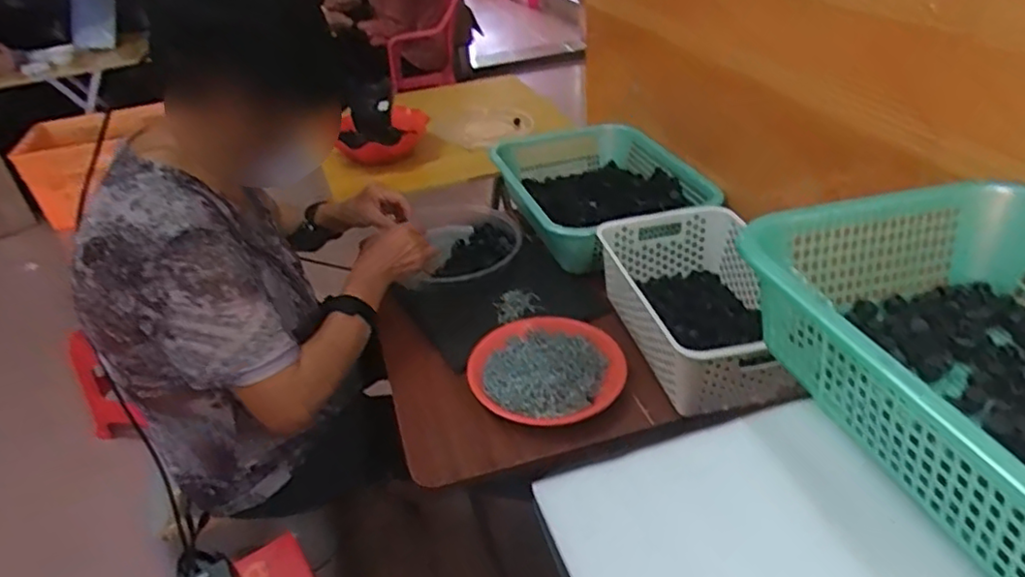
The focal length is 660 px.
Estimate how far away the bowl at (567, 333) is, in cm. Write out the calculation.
Edges: (466, 371), (627, 371)
Real size ≈ 20.5 cm
Size in the image = 627 − 466 = 161 px
Depth = focal length × real size ÷ size in the image = 660 × 20.5 ÷ 161 = 84.0 cm
